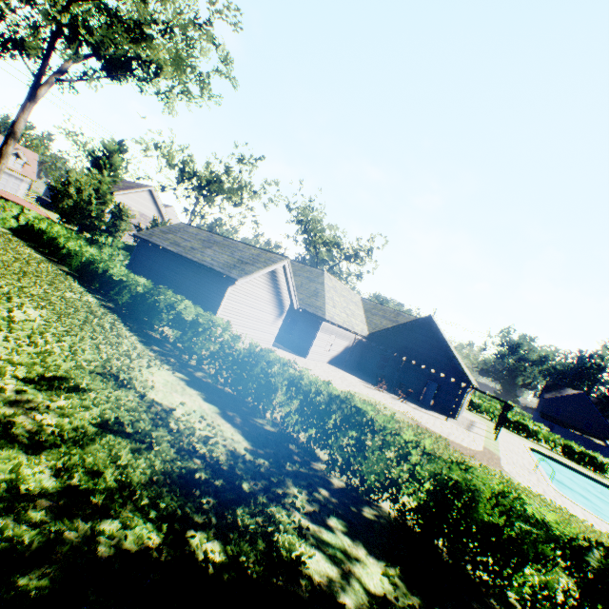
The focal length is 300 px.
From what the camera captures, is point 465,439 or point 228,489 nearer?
point 228,489

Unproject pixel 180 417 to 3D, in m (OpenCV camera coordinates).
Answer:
(-2.65, 2.41, 6.51)

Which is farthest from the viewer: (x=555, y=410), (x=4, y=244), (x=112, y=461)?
(x=555, y=410)

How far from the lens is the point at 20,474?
10.4ft

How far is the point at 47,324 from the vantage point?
7504 millimetres

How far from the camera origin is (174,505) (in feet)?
12.7

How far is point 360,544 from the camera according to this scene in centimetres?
535

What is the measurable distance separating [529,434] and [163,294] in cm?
4495

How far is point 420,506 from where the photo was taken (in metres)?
5.96

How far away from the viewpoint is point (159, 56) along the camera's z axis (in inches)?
725

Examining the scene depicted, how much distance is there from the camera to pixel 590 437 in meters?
58.2

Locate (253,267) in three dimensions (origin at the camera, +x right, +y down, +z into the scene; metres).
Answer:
(-2.67, -1.92, 15.95)

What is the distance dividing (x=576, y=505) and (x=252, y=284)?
1975 cm

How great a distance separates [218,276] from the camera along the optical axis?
15.9 m

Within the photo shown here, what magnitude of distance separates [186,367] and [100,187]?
41.5 metres

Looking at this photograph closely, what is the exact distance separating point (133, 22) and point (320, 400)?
2776 centimetres

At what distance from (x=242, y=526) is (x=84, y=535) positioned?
6.70ft

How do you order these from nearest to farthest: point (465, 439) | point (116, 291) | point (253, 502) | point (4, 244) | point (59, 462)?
1. point (59, 462)
2. point (253, 502)
3. point (116, 291)
4. point (4, 244)
5. point (465, 439)

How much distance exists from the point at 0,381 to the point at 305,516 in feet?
17.3

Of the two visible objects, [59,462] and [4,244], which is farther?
[4,244]

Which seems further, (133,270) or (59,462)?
(133,270)

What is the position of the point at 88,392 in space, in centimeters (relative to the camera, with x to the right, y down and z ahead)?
(-380, 155, 535)

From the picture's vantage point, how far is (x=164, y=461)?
461 cm
